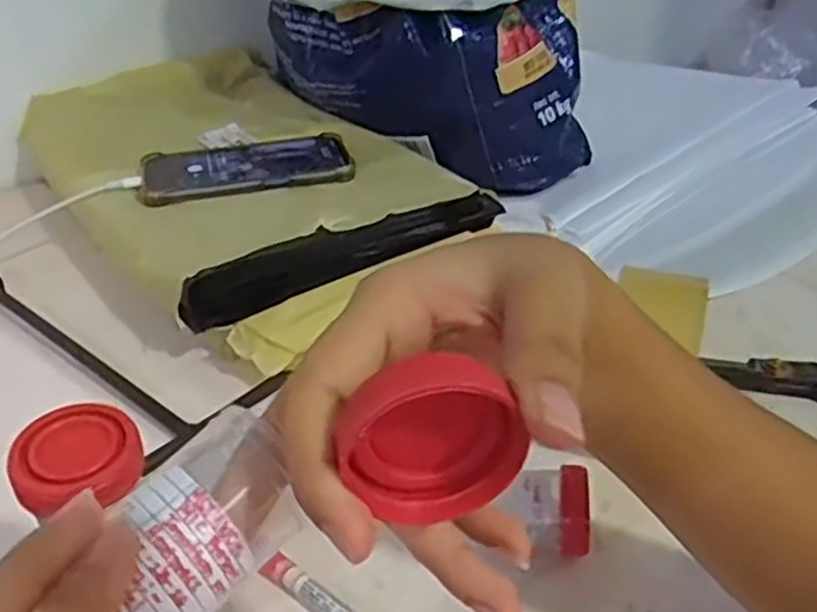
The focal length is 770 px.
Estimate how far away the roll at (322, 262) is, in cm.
54.7
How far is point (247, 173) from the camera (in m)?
0.63
